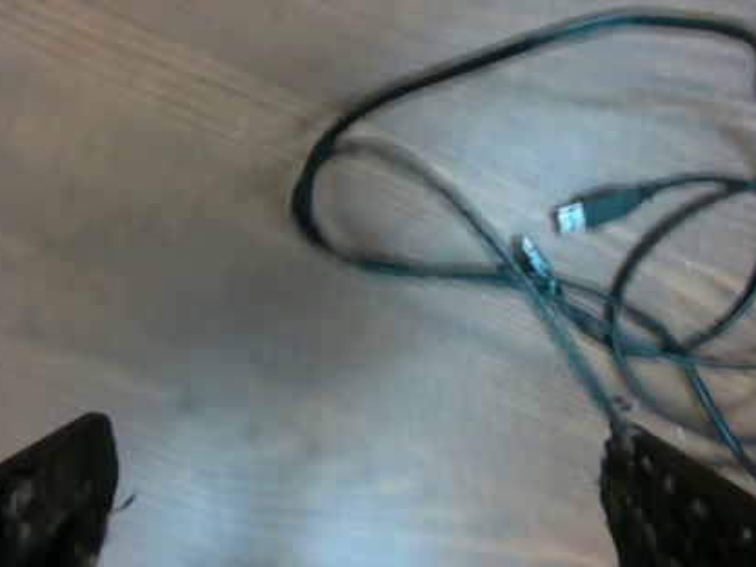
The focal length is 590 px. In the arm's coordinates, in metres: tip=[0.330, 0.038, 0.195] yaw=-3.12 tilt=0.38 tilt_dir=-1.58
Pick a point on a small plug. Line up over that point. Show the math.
Small plug: pixel (606, 204)
Where the gripper would land: (361, 275)
Error right in the picture ≈ 0.122 m
Error up in the picture ≈ 0.036 m
Picture right, in the arm's axes = (cos(yaw), sin(yaw)) = (cos(-3.12), sin(-3.12)) = (-1.000, -0.022)
Picture up, in the arm's axes = (-sin(yaw), cos(yaw)) = (0.022, -1.000)
Move = error right × picture right + error up × picture up = 0.122 × (-1.000, -0.022) + 0.036 × (0.022, -1.000) = (-0.121, -0.039) m
New position = tip + move = (0.330, 0.038) + (-0.121, -0.039) = (0.209, -0.001) m
Length of the move = √((-0.121)² + (-0.039)²) = 0.127 m
Already lined up (within 0.02 m)? 0.127 ≥ 0.02, so no
